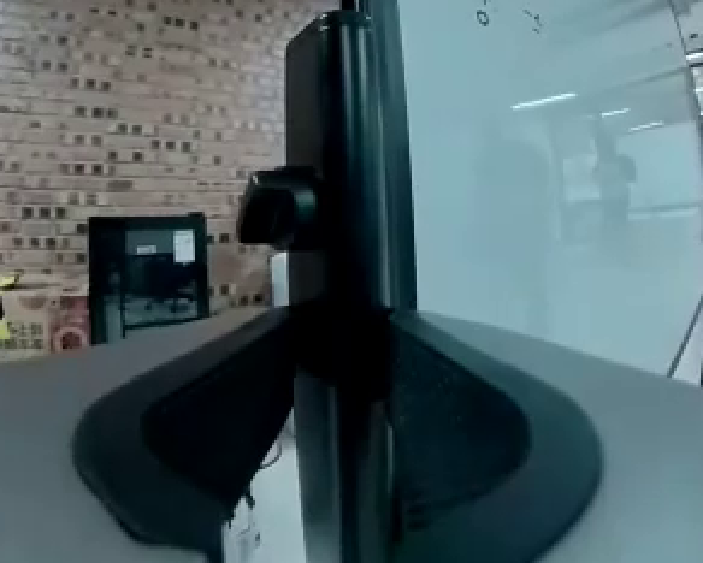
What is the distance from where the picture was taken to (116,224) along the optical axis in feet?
3.240

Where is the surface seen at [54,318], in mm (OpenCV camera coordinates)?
(-856, 177, 945)

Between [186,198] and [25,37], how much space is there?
3.107ft

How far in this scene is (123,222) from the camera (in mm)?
999

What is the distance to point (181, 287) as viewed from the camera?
3.751 ft

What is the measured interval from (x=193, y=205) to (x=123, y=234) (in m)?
0.491

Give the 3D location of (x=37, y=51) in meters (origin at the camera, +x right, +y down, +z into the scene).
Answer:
(-1.244, -0.757, 0.932)

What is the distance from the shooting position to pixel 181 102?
1.322 metres

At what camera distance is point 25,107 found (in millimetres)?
979

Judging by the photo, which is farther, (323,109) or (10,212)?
(10,212)

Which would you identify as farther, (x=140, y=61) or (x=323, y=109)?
(x=140, y=61)

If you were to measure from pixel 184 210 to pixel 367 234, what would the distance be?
1.539 meters

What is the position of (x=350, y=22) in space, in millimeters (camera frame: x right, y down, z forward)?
(0, -71, 83)

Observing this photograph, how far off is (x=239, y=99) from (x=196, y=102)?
207 millimetres

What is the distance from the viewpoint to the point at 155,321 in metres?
1.117

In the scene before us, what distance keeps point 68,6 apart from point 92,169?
27.54 inches

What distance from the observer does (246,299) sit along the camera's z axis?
66.22 inches

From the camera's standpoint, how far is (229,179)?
4.997ft

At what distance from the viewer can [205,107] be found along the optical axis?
4.537ft

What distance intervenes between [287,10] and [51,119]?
125.3 cm
